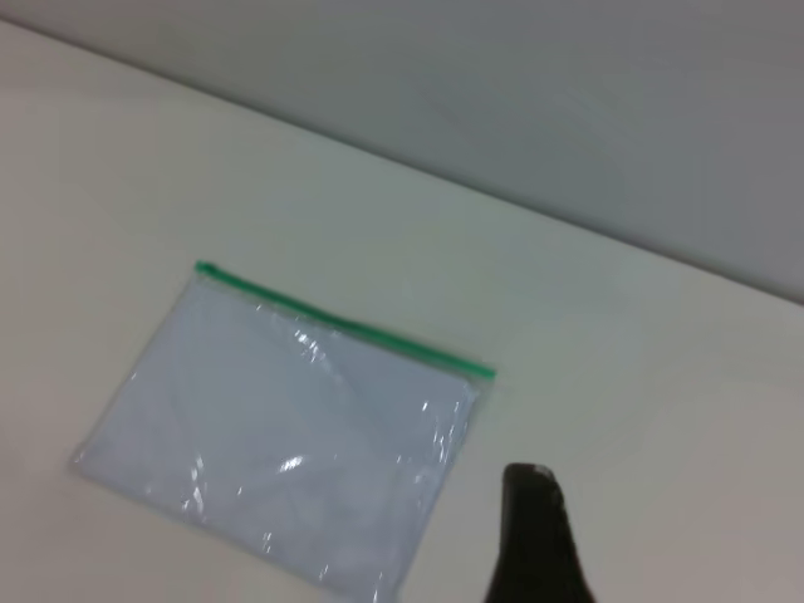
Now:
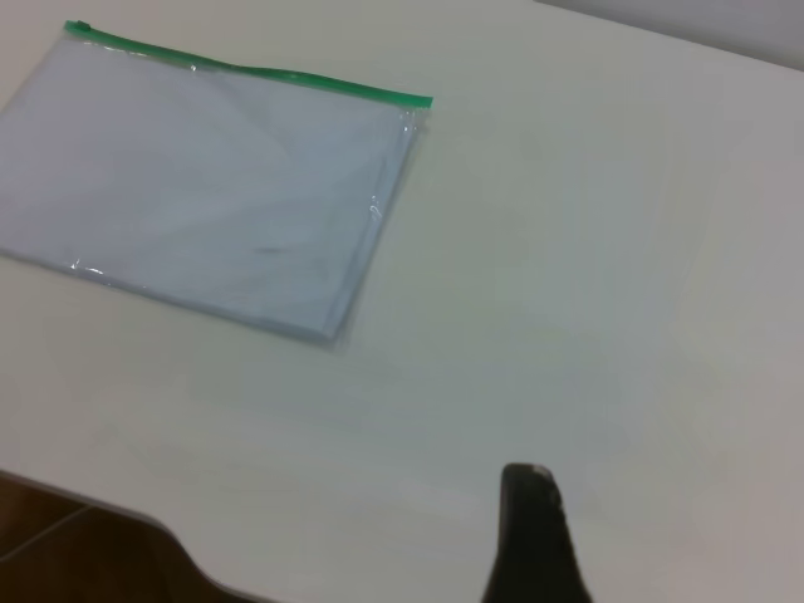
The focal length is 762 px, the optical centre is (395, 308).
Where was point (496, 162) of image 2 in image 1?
[545, 440]
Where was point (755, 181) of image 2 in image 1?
[786, 481]
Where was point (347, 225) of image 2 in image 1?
[406, 496]
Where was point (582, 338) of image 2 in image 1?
out of view
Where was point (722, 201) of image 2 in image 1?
[750, 502]
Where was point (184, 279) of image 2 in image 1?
[270, 540]
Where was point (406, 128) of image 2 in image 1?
[470, 397]
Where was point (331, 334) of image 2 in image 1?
out of view
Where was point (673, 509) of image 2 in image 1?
out of view
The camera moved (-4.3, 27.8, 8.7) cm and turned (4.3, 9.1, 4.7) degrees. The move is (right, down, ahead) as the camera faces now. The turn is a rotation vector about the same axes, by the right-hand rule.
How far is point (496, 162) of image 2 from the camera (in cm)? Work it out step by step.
Same point in image 1: (545, 440)
Lens distortion: small
With the camera's turn undone = (545, 440) rotated by (-4.3, -9.1, -4.7) degrees = (436, 489)
Parallax in y = 489 − 162 = 327 px
Pixels from centre = 489 − 308 = 181 px
Depth = (focal length × move down − pixels from centre × move ahead) ÷ parallax = (762 × 27.8 − 181 × 8.7) ÷ 327 = (21183.6 − 1574.7) ÷ 327 = 19608.9 ÷ 327 = 60.0 cm
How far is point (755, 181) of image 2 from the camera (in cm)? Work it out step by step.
Same point in image 1: (786, 481)
Lens distortion: small
With the camera's turn undone = (786, 481) rotated by (-4.3, -9.1, -4.7) degrees = (663, 502)
Parallax in y = 502 − 181 = 321 px
Pixels from centre = 502 − 308 = 194 px
Depth = (focal length × move down − pixels from centre × move ahead) ÷ parallax = (762 × 27.8 − 194 × 8.7) ÷ 321 = (21183.6 − 1687.8) ÷ 321 = 19495.8 ÷ 321 = 60.7 cm
